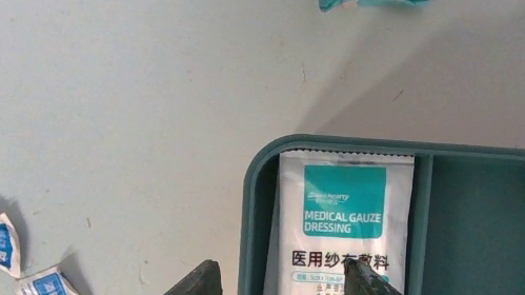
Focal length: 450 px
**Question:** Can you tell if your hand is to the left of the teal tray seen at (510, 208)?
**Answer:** yes

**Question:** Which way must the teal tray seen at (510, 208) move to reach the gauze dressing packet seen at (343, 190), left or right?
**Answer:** left

